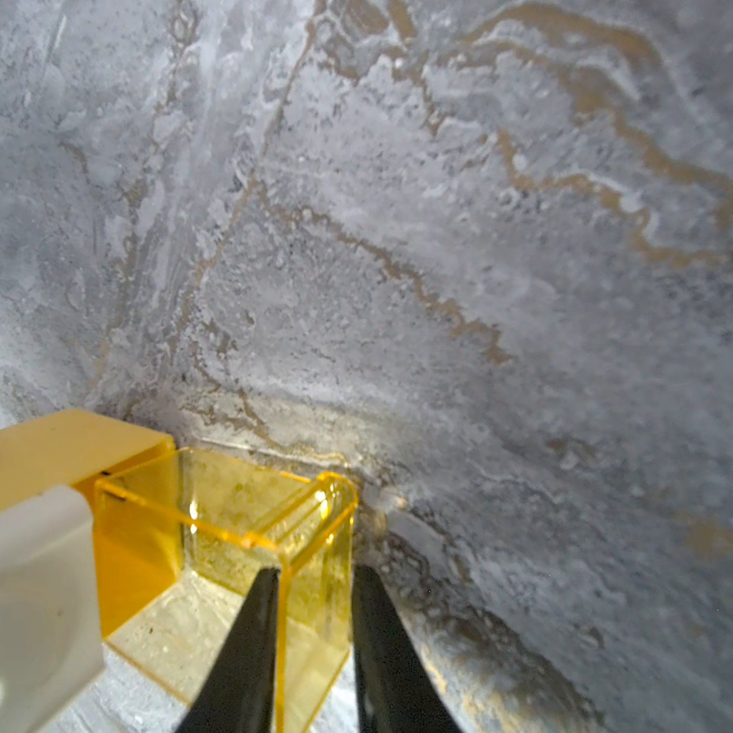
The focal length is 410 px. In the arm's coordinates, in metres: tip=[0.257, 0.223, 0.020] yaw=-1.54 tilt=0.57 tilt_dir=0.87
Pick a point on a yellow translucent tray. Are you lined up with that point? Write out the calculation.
Yellow translucent tray: at (200, 517)
Spot straight below the gripper: (322, 593)
Error right in the picture: about -0.024 m
Error up in the picture: about 0.018 m
Picture right, in the arm's axes = (cos(yaw), sin(yaw)) = (cos(-1.54), sin(-1.54)) = (0.031, -1.000)
Picture up, in the arm's axes = (-sin(yaw), cos(yaw)) = (1.000, 0.031)
Move = error right * picture right + error up * picture up = -0.024 * (0.031, -1.000) + 0.018 * (1.000, 0.031) = (0.017, 0.025) m
New position = tip + move = (0.257, 0.223) + (0.017, 0.025) = (0.274, 0.248) m
Length of the move = sqrt(0.017^2 + 0.025^2) = 0.030 m
Lined up (within 0.02 m)? 0.030 >= 0.02, so no
